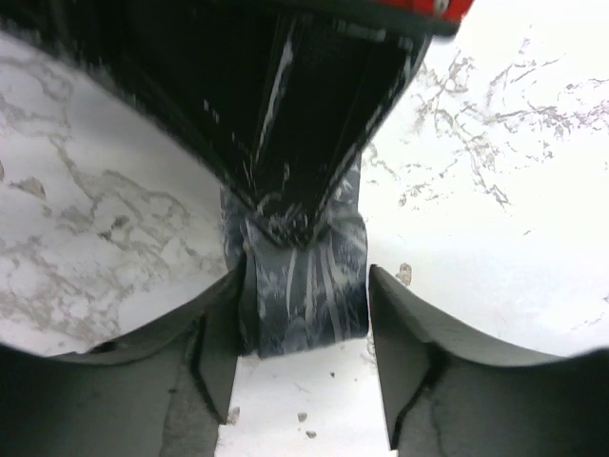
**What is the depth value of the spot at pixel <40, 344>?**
approximately 14.9 centimeters

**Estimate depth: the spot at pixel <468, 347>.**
approximately 7.3 centimeters

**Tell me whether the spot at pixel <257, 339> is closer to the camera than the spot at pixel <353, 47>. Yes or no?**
no

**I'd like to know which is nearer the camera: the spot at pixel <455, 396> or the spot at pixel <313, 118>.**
the spot at pixel <455, 396>

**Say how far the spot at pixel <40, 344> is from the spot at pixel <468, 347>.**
approximately 16.1 centimeters

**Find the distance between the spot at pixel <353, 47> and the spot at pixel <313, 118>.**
approximately 1.9 centimeters

